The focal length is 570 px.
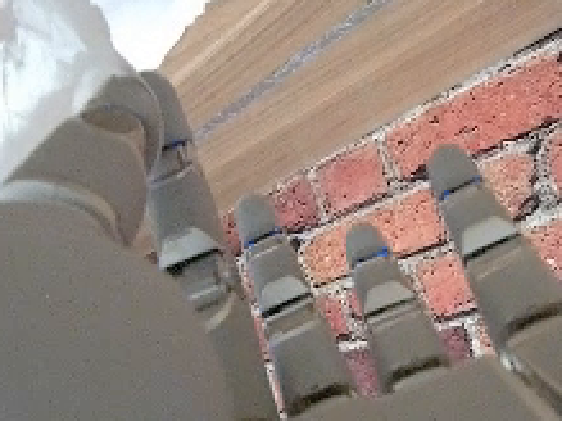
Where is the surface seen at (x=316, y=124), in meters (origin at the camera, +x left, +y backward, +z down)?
(-0.033, -0.551, -0.072)

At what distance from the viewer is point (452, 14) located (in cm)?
41.4

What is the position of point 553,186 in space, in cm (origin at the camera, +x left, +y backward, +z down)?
(-25.6, -55.3, -1.9)

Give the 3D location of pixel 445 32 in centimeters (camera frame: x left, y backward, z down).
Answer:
(-12.1, -44.3, -11.9)

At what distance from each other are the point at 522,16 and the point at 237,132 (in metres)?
0.239

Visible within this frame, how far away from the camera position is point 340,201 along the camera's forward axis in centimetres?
68.9

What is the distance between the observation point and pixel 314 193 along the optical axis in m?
0.711

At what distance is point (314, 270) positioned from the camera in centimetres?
71.9

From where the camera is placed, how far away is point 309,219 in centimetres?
71.8

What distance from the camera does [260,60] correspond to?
0.370 m

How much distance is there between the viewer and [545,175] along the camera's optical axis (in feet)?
1.822

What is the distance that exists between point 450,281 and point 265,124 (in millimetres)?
269

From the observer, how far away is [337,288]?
0.703 meters

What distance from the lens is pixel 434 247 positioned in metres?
0.625
